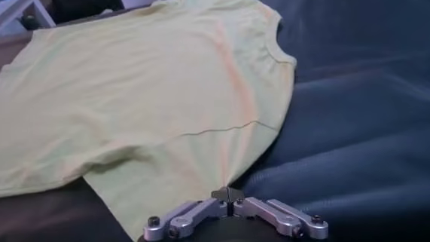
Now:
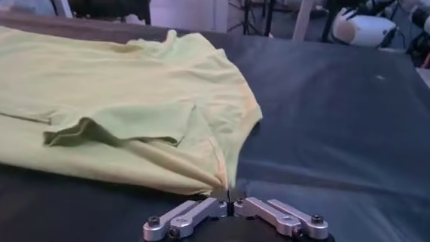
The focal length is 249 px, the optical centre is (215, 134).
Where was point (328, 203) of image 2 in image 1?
[354, 82]
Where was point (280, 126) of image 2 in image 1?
[295, 43]
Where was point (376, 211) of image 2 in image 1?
[392, 76]
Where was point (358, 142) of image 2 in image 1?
[363, 35]
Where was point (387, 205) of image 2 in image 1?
[399, 69]
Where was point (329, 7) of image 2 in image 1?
out of view
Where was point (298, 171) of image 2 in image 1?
[323, 69]
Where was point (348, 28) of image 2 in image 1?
out of view
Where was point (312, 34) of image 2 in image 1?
out of view
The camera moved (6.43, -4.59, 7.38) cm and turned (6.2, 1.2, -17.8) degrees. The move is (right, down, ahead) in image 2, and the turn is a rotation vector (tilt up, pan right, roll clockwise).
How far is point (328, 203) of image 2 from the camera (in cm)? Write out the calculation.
Same point in image 1: (354, 82)
Lens distortion: small
Corrected for the turn = (354, 82) rotated by (-6.2, -1.2, 17.8) degrees = (351, 153)
Disparity in y = 153 - 203 = -50 px
Pixels from centre = 153 - 134 = 19 px
Depth = (focal length * move down - pixels from centre * move ahead) / disparity = (249 * (-4.59) - 19 * 7.38) / (-50) = (-1142.91 - 140.22) / (-50) = -1283.13 / (-50) = 25.7 cm
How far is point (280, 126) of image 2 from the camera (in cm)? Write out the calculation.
Same point in image 1: (295, 43)
Lens distortion: small
Corrected for the turn = (295, 43) rotated by (-6.2, -1.2, 17.8) degrees = (306, 99)
Disparity in y = 99 - 126 = -27 px
Pixels from centre = 99 - 134 = -35 px
Depth = (focal length * move down - pixels from centre * move ahead) / disparity = (249 * (-4.59) - (-35) * 7.38) / (-27) = (-1142.91 - (-258.3)) / (-27) = -884.61 / (-27) = 32.8 cm
